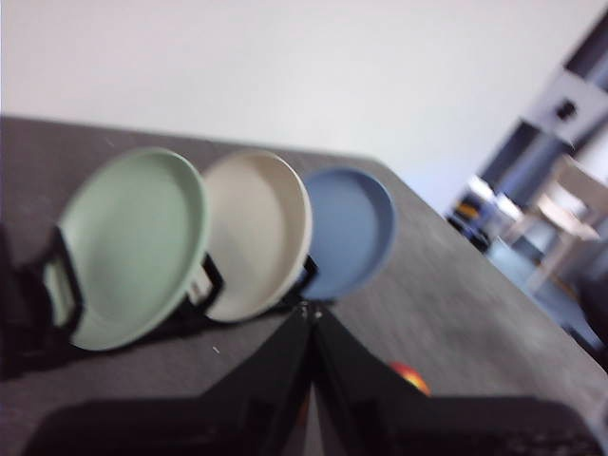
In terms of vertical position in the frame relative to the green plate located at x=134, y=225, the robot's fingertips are further down.
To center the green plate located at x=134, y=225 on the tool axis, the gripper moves 0.179 m to the left and 0.080 m down.
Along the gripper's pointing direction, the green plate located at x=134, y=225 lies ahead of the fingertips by 0.298 m.
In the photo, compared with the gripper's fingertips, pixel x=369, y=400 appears lower.
